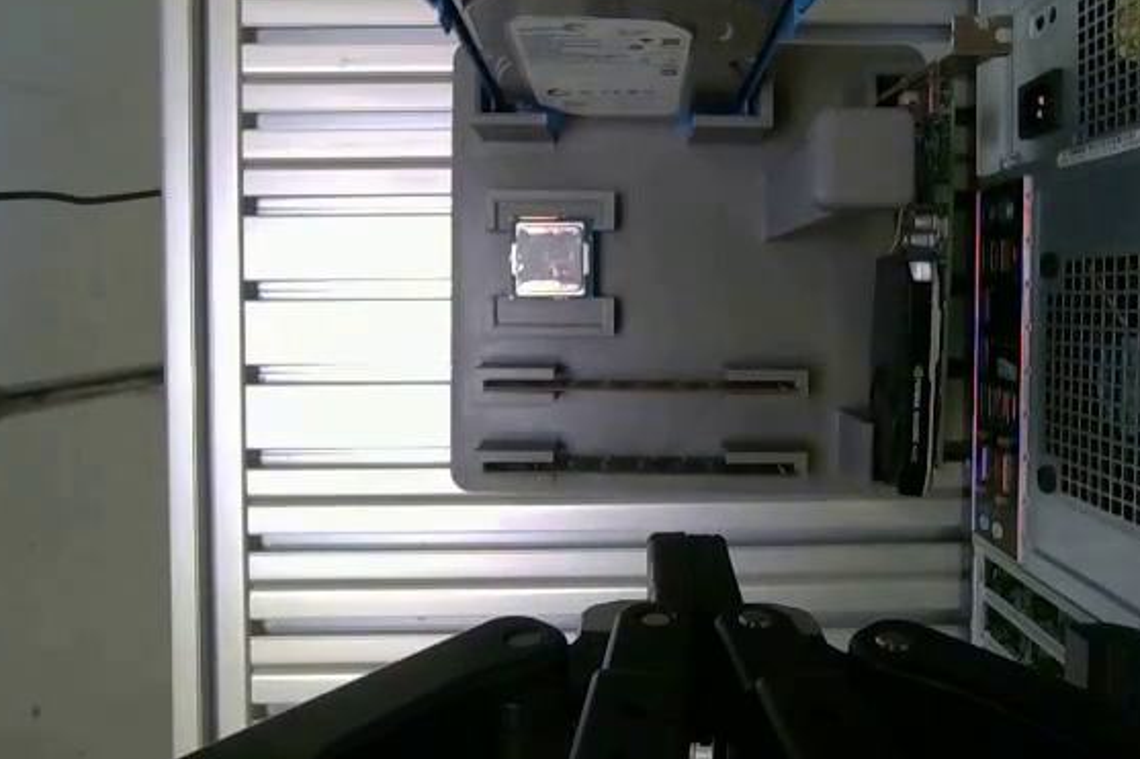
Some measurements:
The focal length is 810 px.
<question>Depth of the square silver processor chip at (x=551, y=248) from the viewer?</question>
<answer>355 millimeters</answer>
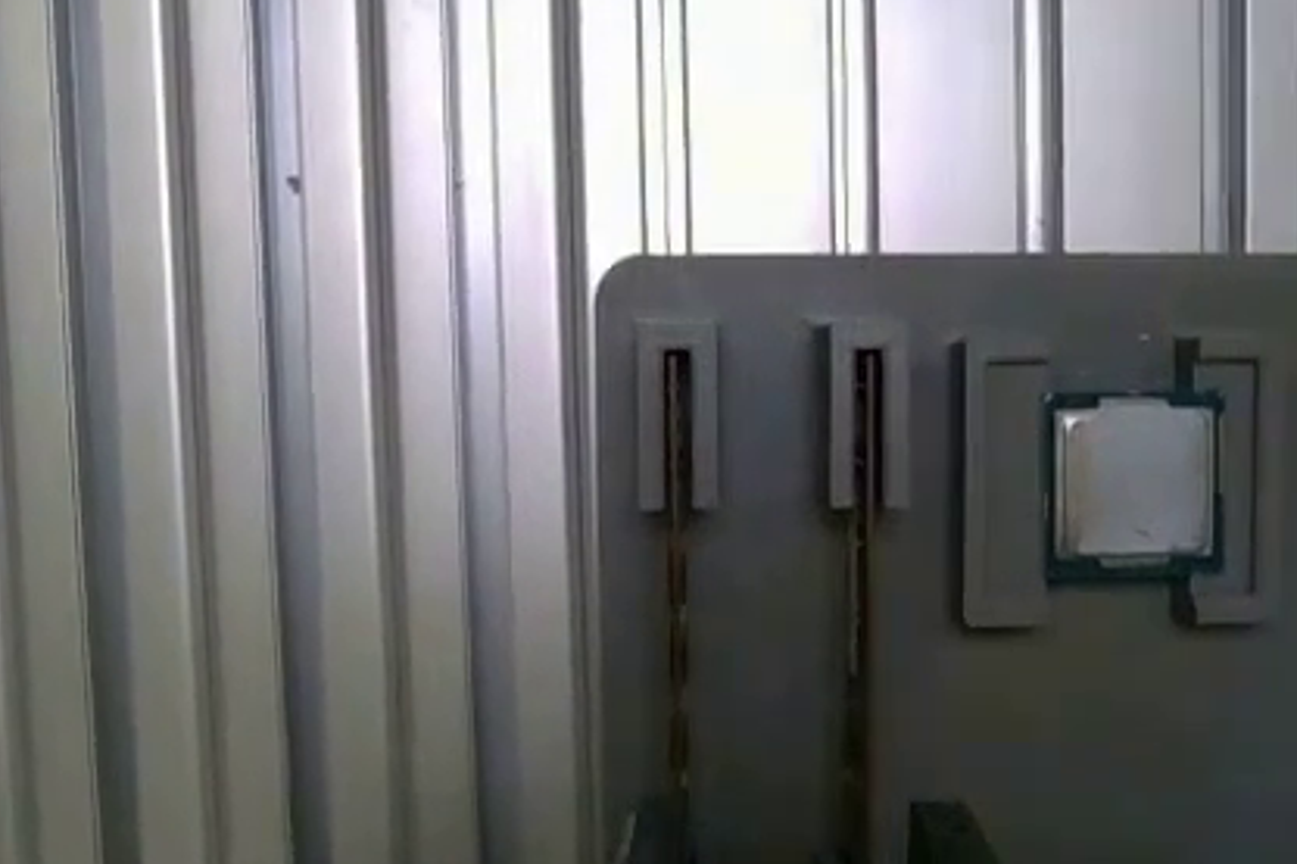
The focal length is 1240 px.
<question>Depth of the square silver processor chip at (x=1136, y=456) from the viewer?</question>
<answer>242 millimeters</answer>
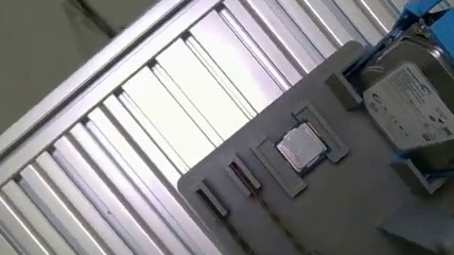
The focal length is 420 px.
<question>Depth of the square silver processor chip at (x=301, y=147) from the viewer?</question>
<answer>357 millimeters</answer>
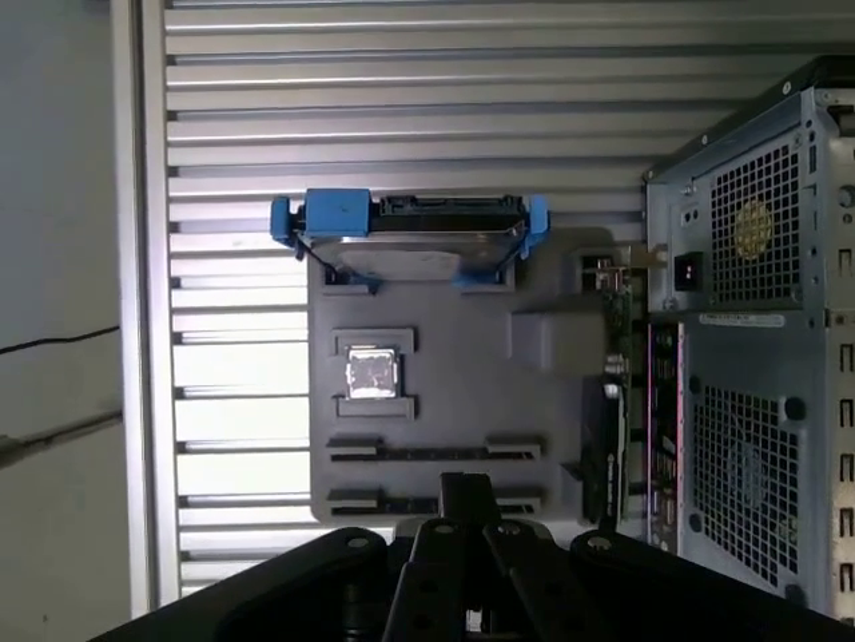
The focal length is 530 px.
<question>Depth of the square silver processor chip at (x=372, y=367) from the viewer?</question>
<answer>357 millimeters</answer>
